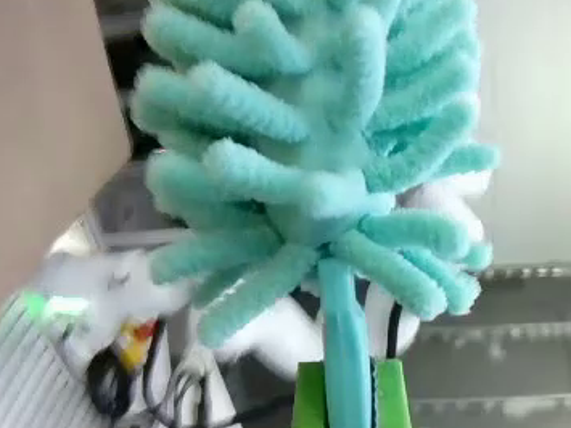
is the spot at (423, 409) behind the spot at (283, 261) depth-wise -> yes
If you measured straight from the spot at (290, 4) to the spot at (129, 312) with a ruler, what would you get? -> about 93.1 cm
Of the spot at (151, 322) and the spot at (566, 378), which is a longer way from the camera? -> the spot at (566, 378)
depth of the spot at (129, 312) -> about 98.5 cm
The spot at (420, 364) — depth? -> about 348.9 cm
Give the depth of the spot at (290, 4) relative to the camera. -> about 12.1 cm
